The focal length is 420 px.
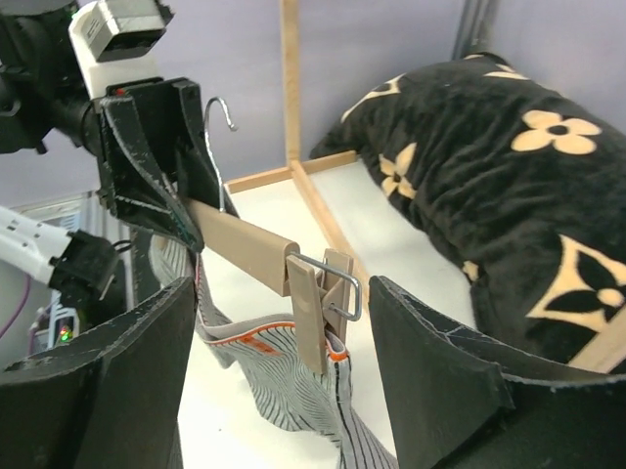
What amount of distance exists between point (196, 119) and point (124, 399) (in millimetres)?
281

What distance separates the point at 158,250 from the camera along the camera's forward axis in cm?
35.9

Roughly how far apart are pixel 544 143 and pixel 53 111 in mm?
589

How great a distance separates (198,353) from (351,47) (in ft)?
2.030

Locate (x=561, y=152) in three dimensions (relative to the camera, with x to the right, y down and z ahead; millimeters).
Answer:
(326, -107, 576)

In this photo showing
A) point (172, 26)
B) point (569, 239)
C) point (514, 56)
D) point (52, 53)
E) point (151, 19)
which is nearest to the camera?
point (151, 19)

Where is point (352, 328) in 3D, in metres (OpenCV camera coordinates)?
(0.057, 0.138, 0.624)

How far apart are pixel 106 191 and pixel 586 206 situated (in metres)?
0.528

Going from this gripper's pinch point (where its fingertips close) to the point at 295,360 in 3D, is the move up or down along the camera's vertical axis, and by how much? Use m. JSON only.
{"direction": "down", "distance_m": 0.051}

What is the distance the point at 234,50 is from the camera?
2.415ft

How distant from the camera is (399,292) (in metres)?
0.124

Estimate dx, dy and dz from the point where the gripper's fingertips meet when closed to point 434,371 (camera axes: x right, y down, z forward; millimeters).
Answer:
(36, 10, -64)

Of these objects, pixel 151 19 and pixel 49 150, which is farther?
pixel 49 150

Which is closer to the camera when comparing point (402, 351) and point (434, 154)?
point (402, 351)

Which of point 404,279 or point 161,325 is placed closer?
point 161,325

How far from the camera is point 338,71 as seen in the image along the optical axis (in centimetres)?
83.7

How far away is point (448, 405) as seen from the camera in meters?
0.079

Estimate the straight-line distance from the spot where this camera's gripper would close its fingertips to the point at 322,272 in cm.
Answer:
4.7

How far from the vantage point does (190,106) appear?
12.70 inches

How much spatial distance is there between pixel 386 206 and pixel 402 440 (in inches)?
27.97

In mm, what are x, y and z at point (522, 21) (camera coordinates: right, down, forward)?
(376, -385, 783)

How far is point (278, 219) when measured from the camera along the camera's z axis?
2.562 feet

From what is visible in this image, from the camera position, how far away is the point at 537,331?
1.649 feet

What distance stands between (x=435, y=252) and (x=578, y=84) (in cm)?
35.5

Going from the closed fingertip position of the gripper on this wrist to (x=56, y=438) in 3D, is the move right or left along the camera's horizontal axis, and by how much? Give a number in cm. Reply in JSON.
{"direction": "left", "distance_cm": 2.5}

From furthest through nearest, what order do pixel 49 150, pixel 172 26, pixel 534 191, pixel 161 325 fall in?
pixel 49 150 > pixel 172 26 > pixel 534 191 > pixel 161 325

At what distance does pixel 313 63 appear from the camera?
0.807m
